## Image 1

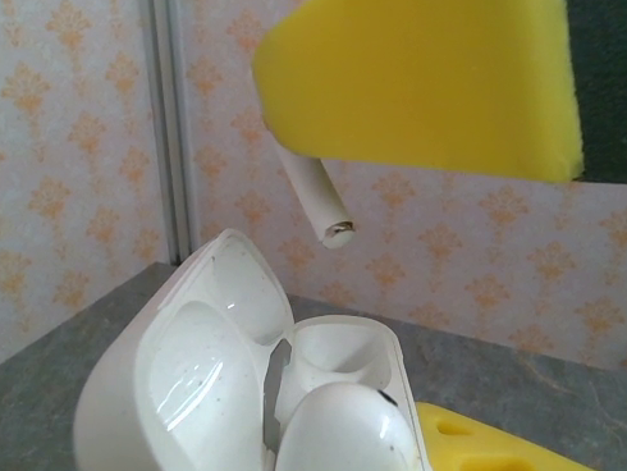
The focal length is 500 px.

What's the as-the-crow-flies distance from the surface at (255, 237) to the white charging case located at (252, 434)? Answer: 72.9 cm
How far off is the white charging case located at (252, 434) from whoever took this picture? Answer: 6.2 cm
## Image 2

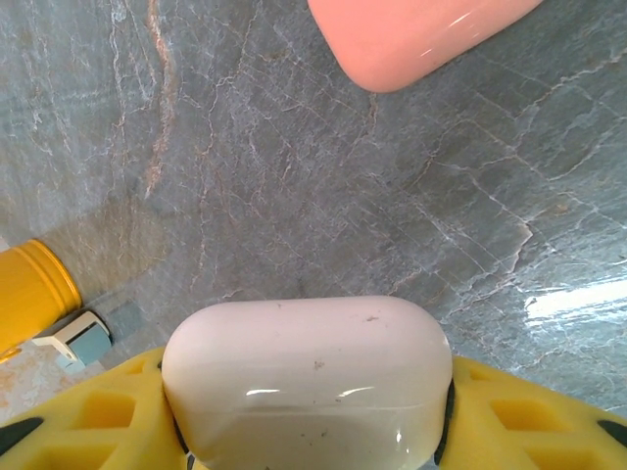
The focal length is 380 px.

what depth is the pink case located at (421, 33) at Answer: 9.2 cm
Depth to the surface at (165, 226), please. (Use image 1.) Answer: 80.9 cm
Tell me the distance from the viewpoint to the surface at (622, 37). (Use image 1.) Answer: 5.1 cm
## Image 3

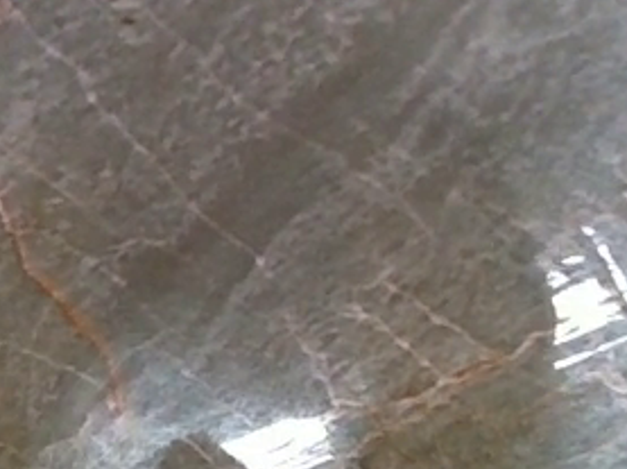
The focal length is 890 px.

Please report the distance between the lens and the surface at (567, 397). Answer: 8.9 cm
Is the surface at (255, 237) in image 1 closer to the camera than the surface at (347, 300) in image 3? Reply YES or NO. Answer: NO
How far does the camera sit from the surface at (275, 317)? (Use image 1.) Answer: 8.5 cm
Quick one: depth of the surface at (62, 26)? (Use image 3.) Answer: 7.0 cm
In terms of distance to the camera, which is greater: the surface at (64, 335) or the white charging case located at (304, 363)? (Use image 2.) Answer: the surface at (64, 335)
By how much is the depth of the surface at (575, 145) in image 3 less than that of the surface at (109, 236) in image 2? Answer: 21.8 cm
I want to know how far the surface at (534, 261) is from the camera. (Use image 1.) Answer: 62.7 cm
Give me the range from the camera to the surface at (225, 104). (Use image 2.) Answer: 16.5 cm
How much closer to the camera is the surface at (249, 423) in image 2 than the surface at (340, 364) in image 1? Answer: 2.0 cm
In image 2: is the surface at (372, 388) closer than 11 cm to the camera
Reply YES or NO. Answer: YES
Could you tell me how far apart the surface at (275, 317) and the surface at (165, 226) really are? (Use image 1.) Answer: 75.9 cm
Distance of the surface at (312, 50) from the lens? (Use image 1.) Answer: 6.3 cm
